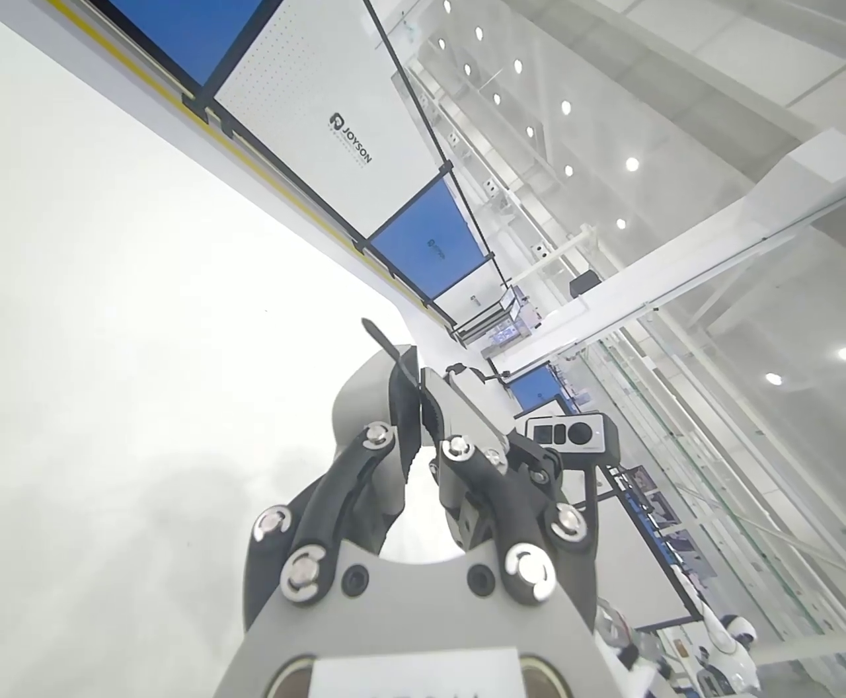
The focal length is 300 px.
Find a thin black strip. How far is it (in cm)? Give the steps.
Pixel: (445, 168)
Edge pixels: (371, 241), (451, 163)
Size in the image = √((451 − 371)² + (241 − 163)²) = 112 px
Real size ≈ 87.5 cm
Depth = focal length × real size ÷ size in the image = 300 × 87.5 ÷ 112 = 234.4 cm
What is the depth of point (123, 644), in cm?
12.7
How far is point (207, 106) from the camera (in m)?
1.57
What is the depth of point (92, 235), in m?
0.21
